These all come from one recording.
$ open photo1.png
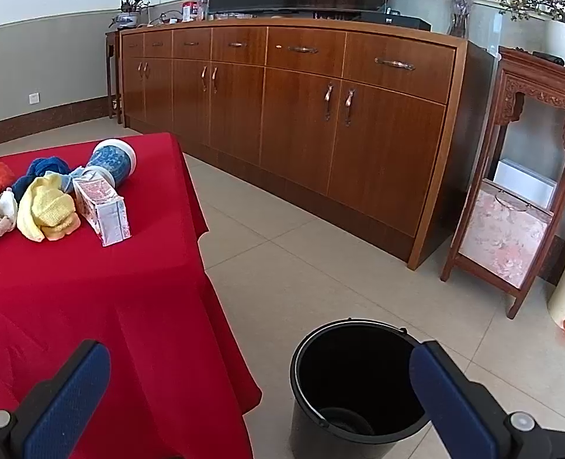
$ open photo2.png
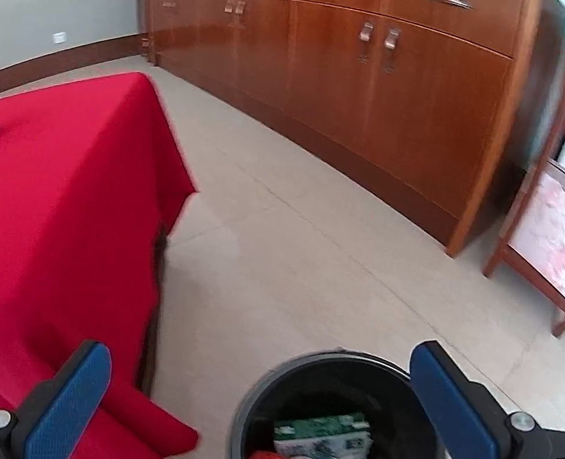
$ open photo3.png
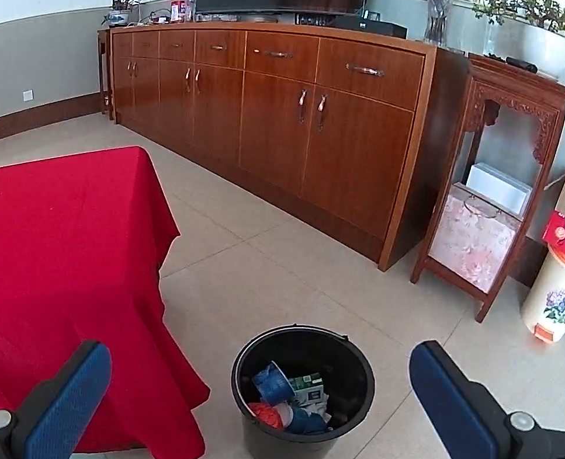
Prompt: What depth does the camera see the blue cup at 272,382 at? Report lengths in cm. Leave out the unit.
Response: 60

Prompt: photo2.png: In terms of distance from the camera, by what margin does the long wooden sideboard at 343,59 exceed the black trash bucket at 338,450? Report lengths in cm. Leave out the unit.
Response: 57

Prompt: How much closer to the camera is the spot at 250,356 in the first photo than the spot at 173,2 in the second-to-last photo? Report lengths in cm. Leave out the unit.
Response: 90

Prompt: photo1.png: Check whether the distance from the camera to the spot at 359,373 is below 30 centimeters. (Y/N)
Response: N.

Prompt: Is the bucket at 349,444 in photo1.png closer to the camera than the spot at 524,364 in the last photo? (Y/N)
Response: Y.

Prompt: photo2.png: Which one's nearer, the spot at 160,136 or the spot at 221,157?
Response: spot at 160,136

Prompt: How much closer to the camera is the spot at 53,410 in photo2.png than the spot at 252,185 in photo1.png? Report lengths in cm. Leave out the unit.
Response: 160

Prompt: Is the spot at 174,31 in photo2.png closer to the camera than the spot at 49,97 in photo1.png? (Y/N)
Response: Y.

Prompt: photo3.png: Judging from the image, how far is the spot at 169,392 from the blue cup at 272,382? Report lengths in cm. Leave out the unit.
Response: 20

